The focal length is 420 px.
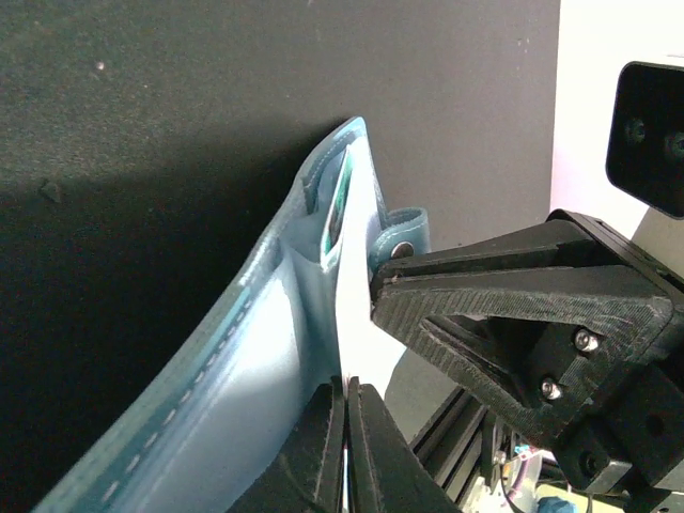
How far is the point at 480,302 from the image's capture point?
0.12 metres

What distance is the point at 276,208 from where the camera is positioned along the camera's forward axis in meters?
0.12

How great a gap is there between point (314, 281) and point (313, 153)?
45mm

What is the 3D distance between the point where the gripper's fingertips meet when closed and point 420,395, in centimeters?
13.5

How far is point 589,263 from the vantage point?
0.484 feet

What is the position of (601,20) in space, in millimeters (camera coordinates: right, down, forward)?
(361, -334, 579)

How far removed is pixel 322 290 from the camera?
0.318 ft

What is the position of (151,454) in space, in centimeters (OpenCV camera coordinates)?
(-3.2, 3.3, 7.0)

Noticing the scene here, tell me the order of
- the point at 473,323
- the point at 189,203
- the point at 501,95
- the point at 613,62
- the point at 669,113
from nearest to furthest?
1. the point at 189,203
2. the point at 669,113
3. the point at 473,323
4. the point at 501,95
5. the point at 613,62

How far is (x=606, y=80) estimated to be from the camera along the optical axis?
0.58m

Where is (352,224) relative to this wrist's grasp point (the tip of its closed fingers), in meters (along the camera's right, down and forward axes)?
(0.002, -0.042, 0.015)

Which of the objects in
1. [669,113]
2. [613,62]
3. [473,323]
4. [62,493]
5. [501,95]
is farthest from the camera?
[613,62]

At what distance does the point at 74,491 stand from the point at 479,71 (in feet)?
0.93

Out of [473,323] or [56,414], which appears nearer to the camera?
[56,414]

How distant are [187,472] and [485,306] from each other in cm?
9.0

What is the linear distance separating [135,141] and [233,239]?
0.03 metres

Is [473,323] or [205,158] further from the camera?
[473,323]

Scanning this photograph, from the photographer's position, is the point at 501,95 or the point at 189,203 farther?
the point at 501,95

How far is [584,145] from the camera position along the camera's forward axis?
611 millimetres

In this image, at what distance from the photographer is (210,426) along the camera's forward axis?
0.264 ft

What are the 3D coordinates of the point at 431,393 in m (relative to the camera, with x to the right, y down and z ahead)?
(0.049, 0.074, 0.232)

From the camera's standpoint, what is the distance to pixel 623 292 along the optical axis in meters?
0.12

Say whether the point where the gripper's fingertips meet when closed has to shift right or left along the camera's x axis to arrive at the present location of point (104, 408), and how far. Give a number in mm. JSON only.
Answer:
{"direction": "left", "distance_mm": 47}

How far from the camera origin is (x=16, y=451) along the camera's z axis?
0.224 feet

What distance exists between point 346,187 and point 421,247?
51 mm

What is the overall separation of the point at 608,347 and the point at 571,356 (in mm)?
12

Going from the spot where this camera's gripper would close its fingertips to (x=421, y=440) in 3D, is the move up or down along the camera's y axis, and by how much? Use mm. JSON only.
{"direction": "down", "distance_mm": 71}
